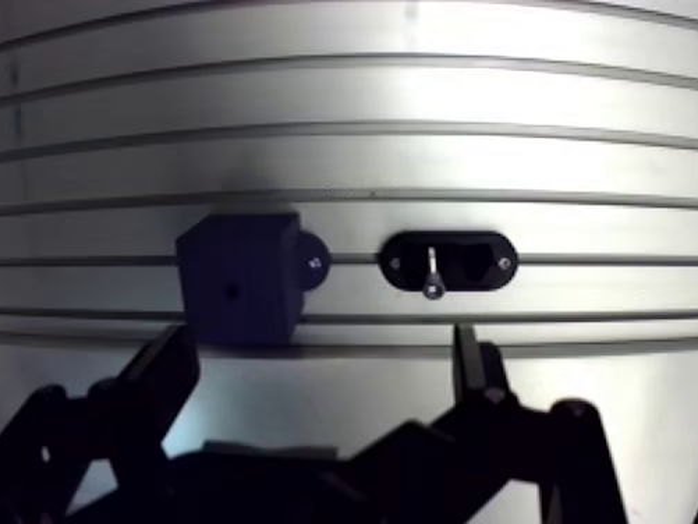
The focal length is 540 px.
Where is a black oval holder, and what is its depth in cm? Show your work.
Location: (452, 261)
Opposite edges: (378, 264), (518, 264)
Span in the image = 518 - 378 = 140 px
Actual span ~ 10.6 cm
Distance = focal length * actual span / span in the image = 540 * 10.6 / 140 = 40.9 cm
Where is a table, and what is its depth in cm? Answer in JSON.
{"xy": [512, 85], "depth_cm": 36.7}
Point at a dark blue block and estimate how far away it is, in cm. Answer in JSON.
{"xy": [240, 275], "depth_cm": 33.6}
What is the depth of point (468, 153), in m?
0.383
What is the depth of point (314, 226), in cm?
39.7
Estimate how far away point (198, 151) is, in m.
0.374
